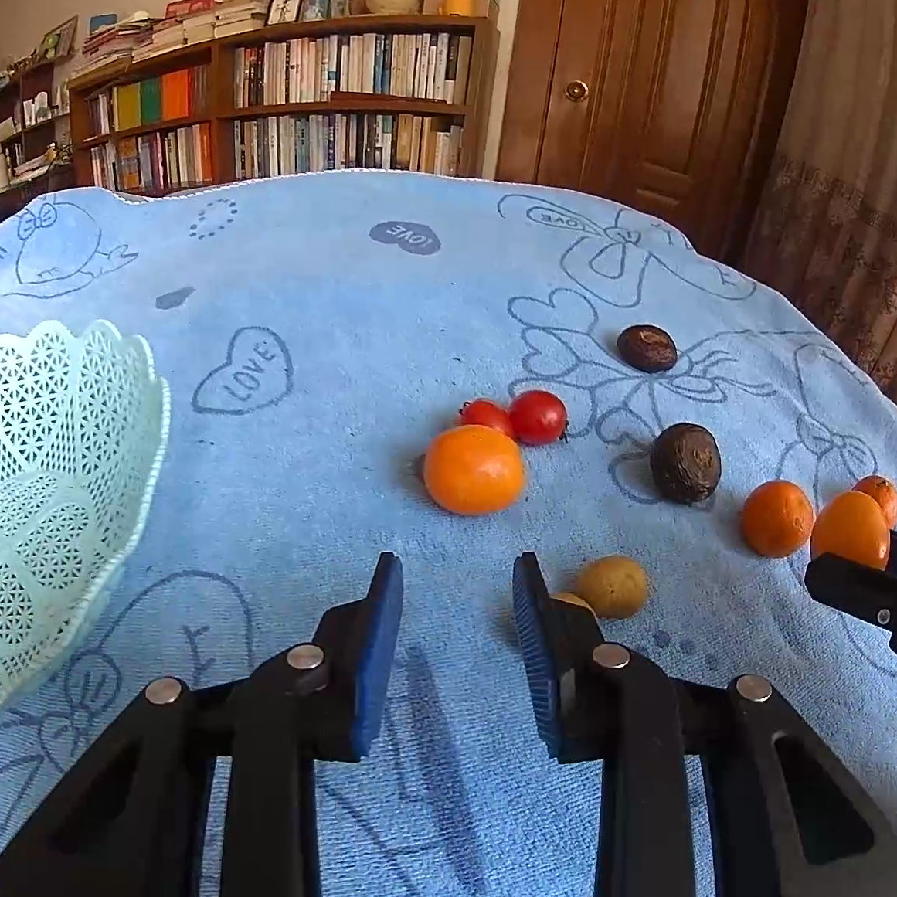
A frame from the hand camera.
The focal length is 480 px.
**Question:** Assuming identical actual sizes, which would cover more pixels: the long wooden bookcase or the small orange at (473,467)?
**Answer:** the small orange

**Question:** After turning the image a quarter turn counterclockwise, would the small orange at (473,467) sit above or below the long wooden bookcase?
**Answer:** above

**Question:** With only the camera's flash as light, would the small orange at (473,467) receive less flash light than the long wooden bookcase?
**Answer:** no

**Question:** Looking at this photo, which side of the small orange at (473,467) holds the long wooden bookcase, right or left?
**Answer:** left

